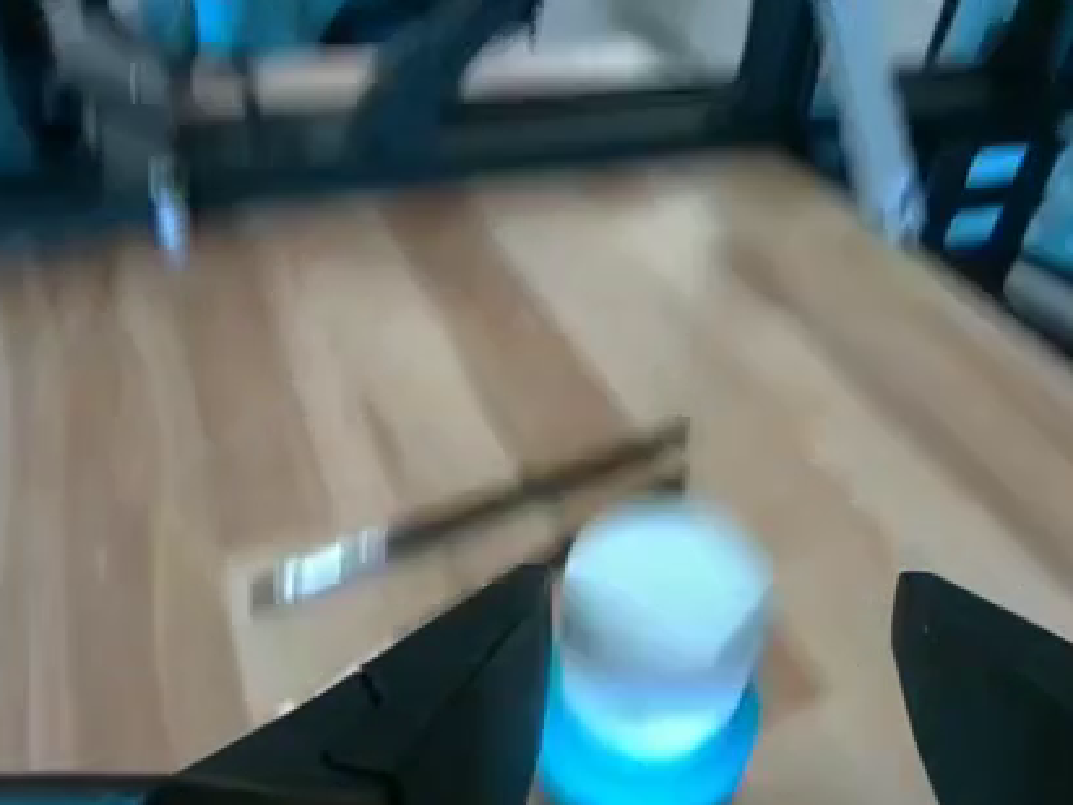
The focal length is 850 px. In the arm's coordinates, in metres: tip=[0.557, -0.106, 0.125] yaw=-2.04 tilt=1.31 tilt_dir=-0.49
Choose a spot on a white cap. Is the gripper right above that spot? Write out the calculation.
White cap: pixel (662, 623)
Spot straight below the gripper: (720, 705)
Error right in the image ≈ -0.010 m
Error up in the image ≈ -0.012 m (measured in the arm's xy plane; from this camera angle, the point appears above the landing spot)
Image right, in the arm's axes = (cos(yaw), sin(yaw)) = (cos(-2.04), sin(-2.04)) = (-0.452, -0.892)
Image up, in the arm's axes = (-sin(yaw), cos(yaw)) = (0.892, -0.452)
Move = error right × image right + error up × image up = -0.010 × (-0.452, -0.892) + (-0.012) × (0.892, -0.452) = (-0.006, 0.014) m
Goal = tip + move = (0.557, -0.106) + (-0.006, 0.014) = (0.551, -0.092) m
Distance to move = √((-0.006)² + 0.014²) = 0.015 m
Lined up (within 0.02 m)? 0.015 < 0.02, so yes
